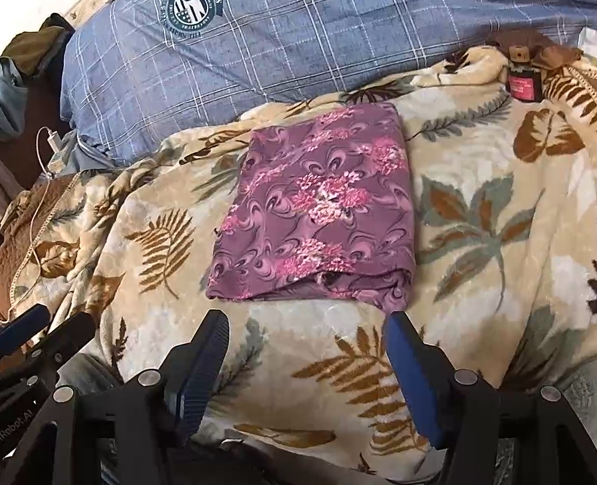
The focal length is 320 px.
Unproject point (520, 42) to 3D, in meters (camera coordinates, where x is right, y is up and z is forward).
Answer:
(0.353, 0.315, 0.328)

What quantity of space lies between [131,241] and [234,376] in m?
0.315

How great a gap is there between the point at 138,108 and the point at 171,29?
20.3 cm

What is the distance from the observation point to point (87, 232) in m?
0.515

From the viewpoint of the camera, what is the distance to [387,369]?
0.242 m

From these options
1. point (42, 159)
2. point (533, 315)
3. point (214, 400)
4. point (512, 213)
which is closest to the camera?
point (533, 315)

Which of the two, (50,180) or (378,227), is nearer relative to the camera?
(378,227)

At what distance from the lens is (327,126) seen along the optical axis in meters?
0.381

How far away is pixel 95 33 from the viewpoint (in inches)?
21.38

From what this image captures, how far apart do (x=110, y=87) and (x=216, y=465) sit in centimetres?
82.9

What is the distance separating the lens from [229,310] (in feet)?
1.087

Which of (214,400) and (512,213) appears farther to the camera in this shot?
(214,400)

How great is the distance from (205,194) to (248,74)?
0.260 m

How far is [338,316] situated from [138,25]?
2.359ft

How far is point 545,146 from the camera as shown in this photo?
0.255 metres

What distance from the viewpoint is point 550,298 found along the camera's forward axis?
207 millimetres

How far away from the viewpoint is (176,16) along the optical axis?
0.496 metres

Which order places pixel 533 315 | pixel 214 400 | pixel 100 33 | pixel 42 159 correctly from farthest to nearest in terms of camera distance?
pixel 42 159 → pixel 100 33 → pixel 214 400 → pixel 533 315

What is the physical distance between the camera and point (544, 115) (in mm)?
281

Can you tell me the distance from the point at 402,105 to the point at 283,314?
36.2 centimetres

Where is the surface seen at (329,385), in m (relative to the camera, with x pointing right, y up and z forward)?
(0.027, -0.128, 0.261)

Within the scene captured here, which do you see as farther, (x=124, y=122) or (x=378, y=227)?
(x=124, y=122)

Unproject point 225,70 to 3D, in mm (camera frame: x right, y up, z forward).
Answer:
(-146, 338, 543)
